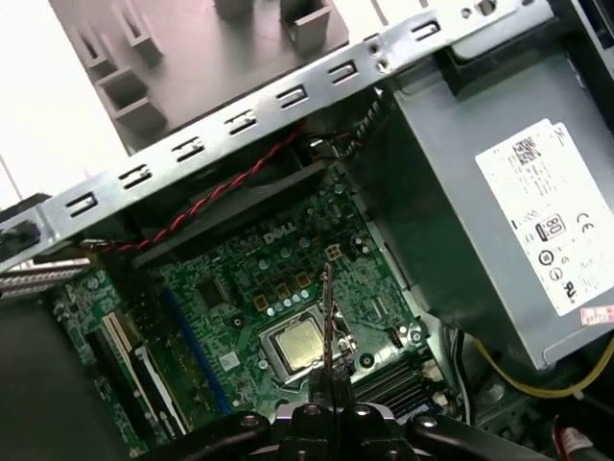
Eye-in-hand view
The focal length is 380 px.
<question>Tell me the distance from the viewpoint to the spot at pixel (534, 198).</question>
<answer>Around 0.163 m</answer>
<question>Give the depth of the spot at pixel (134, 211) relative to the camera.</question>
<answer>Around 0.156 m</answer>
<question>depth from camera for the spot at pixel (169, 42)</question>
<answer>Around 0.306 m</answer>
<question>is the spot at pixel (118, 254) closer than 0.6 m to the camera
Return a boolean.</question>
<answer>True</answer>
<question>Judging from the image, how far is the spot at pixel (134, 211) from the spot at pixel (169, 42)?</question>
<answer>Around 0.214 m</answer>
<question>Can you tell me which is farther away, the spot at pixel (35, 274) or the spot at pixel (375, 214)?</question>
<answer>The spot at pixel (375, 214)</answer>
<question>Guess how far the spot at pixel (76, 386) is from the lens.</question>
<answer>Around 0.272 m</answer>
